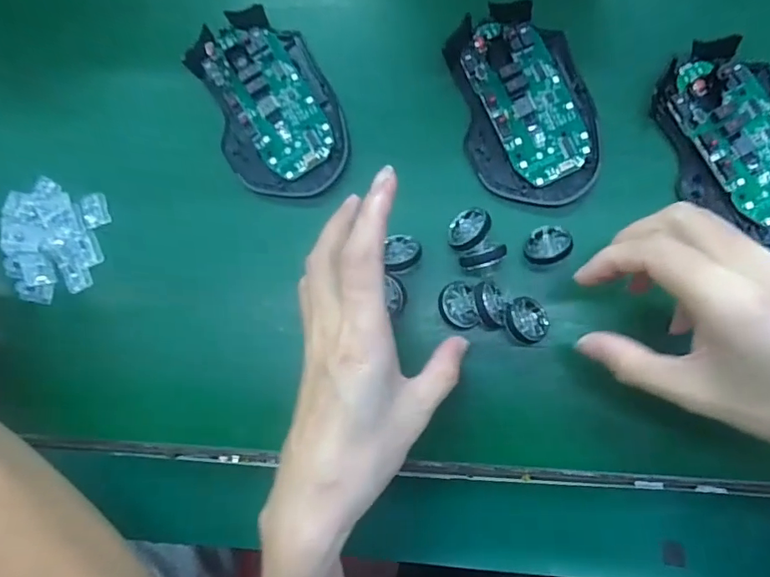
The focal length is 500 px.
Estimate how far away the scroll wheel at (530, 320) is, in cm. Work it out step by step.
Opposite edges: (527, 296), (527, 345)
Physical size: about 2.7 cm
Size in the image = 345 - 296 = 49 px
Depth = focal length * physical size / size in the image = 500 * 2.7 / 49 = 27.6 cm
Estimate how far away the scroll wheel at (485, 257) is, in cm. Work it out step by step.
Opposite edges: (461, 267), (506, 246)
Physical size: about 2.8 cm
Size in the image = sqrt((506 - 461)^2 + (267 - 246)^2) = 50 px
Depth = focal length * physical size / size in the image = 500 * 2.8 / 50 = 28.0 cm
